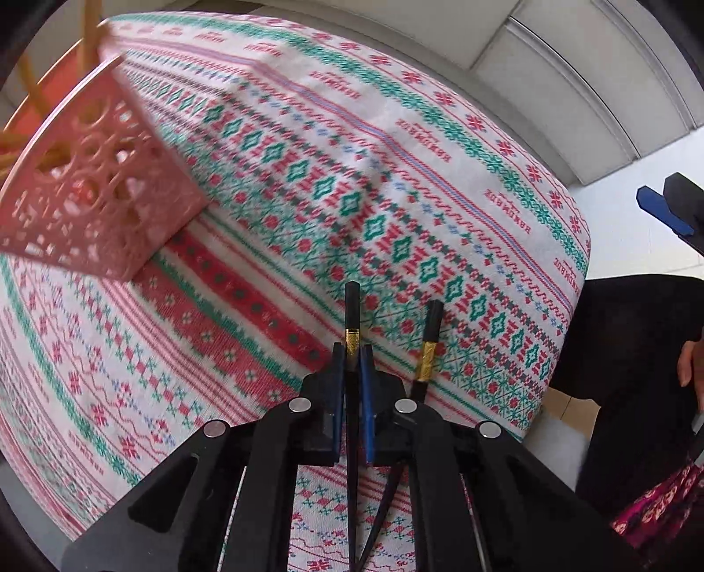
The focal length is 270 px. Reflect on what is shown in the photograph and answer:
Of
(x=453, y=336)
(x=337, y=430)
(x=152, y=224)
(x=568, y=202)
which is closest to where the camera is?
(x=337, y=430)

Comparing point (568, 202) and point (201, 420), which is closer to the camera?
point (201, 420)

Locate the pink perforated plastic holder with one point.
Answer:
(94, 190)

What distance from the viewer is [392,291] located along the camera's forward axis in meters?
0.13

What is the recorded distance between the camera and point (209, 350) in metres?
0.11

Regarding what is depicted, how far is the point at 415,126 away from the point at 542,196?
0.331ft

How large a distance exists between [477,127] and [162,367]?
23.5 cm

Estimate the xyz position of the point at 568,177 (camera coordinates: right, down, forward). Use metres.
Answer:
(0.617, -0.317, 0.544)

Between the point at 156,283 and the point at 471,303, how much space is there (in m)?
0.16

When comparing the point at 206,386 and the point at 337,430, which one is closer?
the point at 337,430

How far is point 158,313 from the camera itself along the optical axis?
11.0 cm

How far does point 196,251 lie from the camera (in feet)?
0.38

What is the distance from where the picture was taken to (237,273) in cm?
11.8

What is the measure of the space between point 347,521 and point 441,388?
0.305 feet

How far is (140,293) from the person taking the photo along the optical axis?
11.0 cm

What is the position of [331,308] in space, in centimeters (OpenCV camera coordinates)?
(-0.9, 0.9, 12.2)

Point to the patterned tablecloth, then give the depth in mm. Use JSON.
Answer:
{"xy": [273, 185], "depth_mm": 125}

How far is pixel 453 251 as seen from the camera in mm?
134

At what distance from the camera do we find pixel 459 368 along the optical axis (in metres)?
0.13
